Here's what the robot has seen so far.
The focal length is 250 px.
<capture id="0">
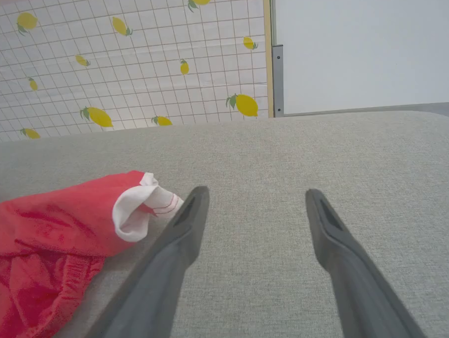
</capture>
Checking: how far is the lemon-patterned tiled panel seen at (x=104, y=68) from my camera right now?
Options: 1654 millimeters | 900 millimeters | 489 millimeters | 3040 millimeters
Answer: 900 millimeters
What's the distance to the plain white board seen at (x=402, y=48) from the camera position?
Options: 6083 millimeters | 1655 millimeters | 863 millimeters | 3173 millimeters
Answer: 863 millimeters
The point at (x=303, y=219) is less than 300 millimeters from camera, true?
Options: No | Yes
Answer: Yes
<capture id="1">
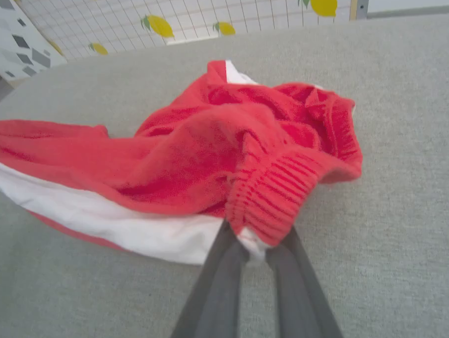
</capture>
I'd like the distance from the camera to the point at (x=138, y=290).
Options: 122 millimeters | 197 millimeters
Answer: 197 millimeters
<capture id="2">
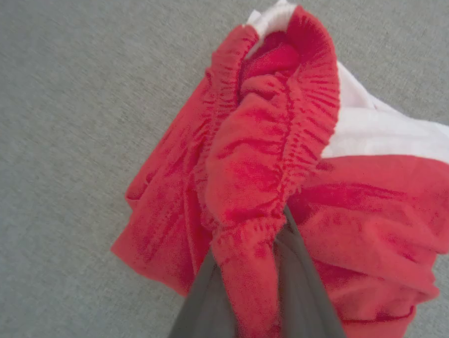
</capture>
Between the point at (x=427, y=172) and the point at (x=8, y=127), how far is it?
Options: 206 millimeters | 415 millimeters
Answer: 206 millimeters
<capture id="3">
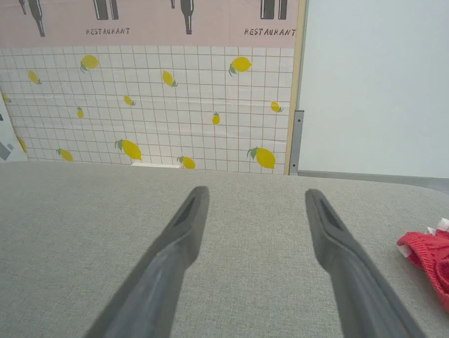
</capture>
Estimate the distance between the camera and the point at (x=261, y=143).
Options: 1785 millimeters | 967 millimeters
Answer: 967 millimeters
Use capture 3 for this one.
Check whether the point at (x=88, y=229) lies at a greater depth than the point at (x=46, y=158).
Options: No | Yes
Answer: No
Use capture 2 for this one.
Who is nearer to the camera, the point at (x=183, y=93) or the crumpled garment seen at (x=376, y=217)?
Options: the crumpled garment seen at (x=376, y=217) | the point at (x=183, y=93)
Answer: the crumpled garment seen at (x=376, y=217)
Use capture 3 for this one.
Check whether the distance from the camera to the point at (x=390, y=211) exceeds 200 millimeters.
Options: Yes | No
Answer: Yes
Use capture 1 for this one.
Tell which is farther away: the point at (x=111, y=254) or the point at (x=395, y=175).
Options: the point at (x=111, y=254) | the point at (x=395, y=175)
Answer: the point at (x=111, y=254)
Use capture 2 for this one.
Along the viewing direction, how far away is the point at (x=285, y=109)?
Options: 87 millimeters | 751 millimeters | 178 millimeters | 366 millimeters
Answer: 87 millimeters
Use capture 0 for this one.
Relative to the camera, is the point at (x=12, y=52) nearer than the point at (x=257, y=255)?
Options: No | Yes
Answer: No
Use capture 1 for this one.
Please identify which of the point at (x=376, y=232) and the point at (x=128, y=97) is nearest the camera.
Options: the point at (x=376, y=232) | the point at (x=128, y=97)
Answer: the point at (x=376, y=232)
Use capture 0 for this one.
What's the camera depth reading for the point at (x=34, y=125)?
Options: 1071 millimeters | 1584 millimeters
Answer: 1071 millimeters
